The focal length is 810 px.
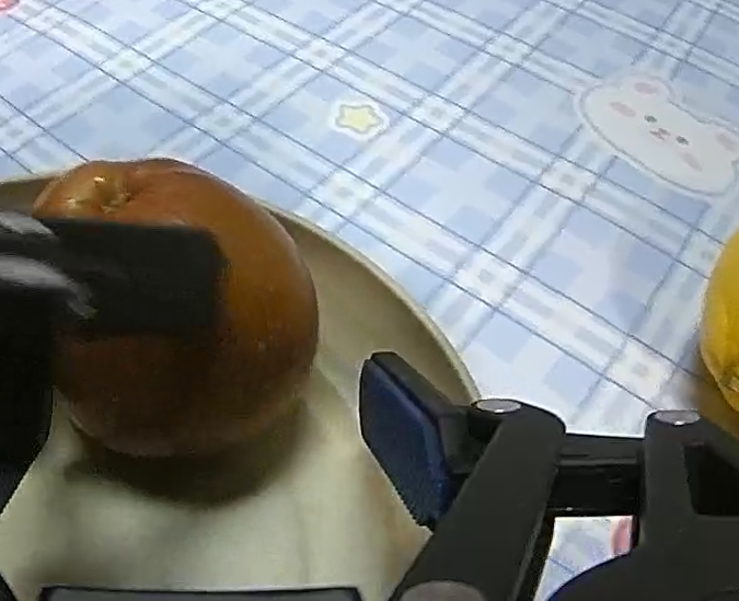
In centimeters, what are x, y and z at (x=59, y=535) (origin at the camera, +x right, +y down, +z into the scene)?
(-6.5, 5.4, 16.8)

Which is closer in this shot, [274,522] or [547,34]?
[274,522]

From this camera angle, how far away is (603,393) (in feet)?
0.679

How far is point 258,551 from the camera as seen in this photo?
0.561 ft

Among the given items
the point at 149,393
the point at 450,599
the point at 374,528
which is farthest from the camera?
the point at 374,528

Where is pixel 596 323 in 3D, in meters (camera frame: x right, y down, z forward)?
(0.063, 0.008, 0.222)

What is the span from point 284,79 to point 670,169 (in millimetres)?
142

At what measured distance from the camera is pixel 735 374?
18.9cm

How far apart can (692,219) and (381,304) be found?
0.113 metres

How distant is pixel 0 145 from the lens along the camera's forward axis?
263 mm

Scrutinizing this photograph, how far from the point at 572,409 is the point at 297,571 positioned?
80 mm

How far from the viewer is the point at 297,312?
6.42 inches

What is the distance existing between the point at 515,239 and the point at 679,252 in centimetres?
5.3

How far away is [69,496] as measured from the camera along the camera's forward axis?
17.4cm

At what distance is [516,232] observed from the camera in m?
0.244

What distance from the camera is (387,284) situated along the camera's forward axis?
209 millimetres

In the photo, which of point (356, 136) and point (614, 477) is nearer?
point (614, 477)

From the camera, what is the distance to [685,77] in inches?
11.91

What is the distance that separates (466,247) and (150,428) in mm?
114

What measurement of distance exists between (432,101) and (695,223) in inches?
3.98

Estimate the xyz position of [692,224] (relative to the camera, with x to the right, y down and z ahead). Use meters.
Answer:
(0.104, -0.020, 0.250)

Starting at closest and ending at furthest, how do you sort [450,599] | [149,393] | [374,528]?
[450,599] → [149,393] → [374,528]

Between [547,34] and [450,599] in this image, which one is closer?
[450,599]
